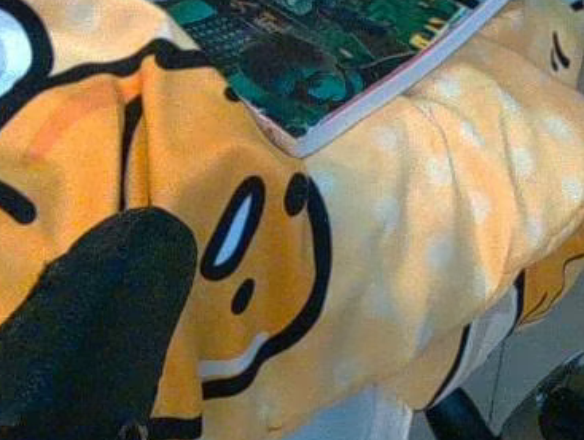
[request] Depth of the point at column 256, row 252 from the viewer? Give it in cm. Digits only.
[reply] 20.3
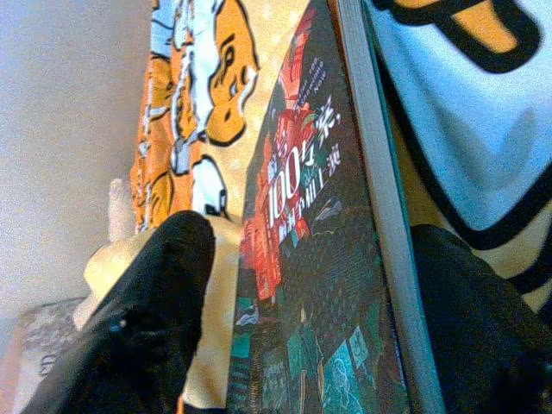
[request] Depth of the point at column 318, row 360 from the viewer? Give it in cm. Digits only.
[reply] 10.5
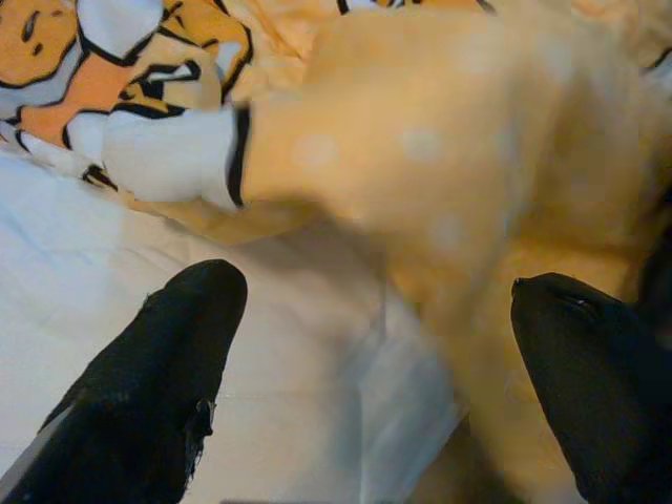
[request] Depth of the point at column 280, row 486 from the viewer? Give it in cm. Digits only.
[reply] 22.6
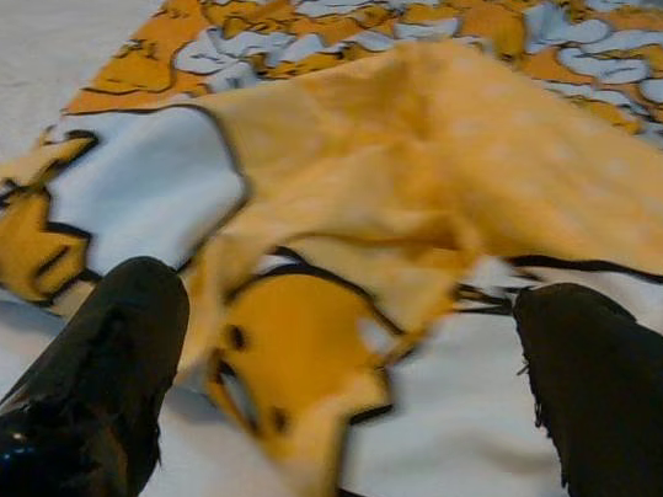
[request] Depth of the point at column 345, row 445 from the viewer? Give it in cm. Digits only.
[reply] 18.1
